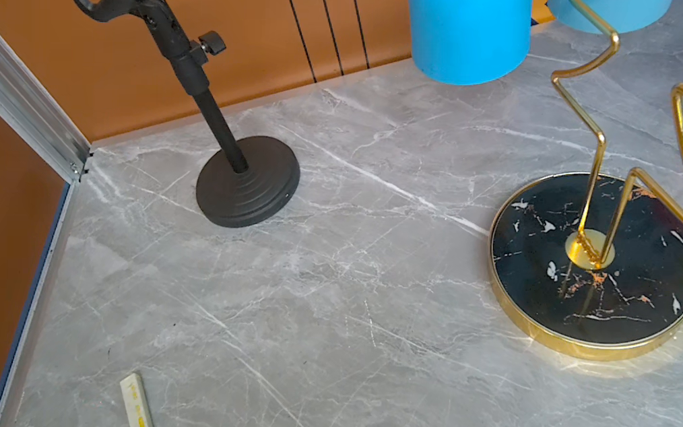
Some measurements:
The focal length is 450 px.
Report the depth value at the spot at <509, 152>. Tell me briefly. -> Approximately 44.6 centimeters.
What's the spatial distance between the spot at <79, 236> and the spot at <655, 226>? Tell me briefly. -> 56.1 centimeters
What's the depth to the spot at <444, 237>? Tell me briefly. -> It's about 40.4 centimeters away.
Depth of the spot at <655, 226> from the viewer? Tell me briefly. -> I'd estimate 33.7 centimeters.
